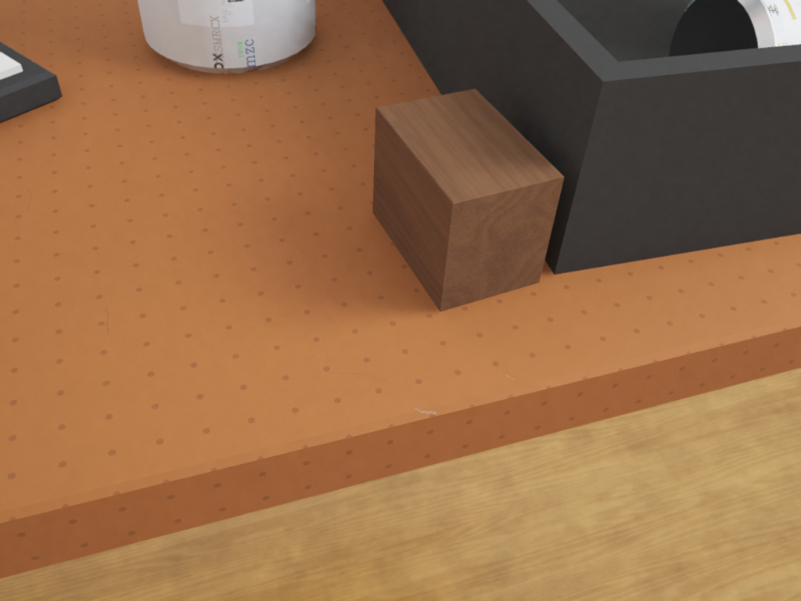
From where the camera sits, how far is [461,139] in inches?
9.77

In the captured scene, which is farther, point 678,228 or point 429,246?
point 678,228

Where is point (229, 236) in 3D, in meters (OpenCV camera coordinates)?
(-0.062, -0.023, 0.278)

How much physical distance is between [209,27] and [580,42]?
18.1 cm

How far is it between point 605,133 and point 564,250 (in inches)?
1.81

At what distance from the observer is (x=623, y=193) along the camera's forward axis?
0.253 m

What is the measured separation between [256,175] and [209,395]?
0.367 ft

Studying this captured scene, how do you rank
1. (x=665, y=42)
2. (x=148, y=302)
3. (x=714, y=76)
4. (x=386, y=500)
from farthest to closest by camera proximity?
(x=386, y=500) > (x=665, y=42) > (x=148, y=302) > (x=714, y=76)

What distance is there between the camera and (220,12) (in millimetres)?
337

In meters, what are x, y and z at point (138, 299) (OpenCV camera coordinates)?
(-0.087, 0.000, 0.253)

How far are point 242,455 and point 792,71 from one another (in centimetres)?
20.2

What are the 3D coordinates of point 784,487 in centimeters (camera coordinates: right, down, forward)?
(66.0, 32.0, 131.2)

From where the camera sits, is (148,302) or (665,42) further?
(665,42)

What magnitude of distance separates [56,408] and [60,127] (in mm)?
154

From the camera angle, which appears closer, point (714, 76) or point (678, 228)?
point (714, 76)

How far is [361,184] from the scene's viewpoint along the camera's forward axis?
30.5cm

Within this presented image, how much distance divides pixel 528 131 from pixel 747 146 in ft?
0.239

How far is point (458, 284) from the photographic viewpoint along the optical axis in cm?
24.9

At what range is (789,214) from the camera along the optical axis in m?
0.285

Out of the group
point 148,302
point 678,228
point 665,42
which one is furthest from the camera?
point 665,42

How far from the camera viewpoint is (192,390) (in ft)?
0.744

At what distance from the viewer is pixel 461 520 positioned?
1.236 meters

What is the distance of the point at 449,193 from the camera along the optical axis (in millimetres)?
227
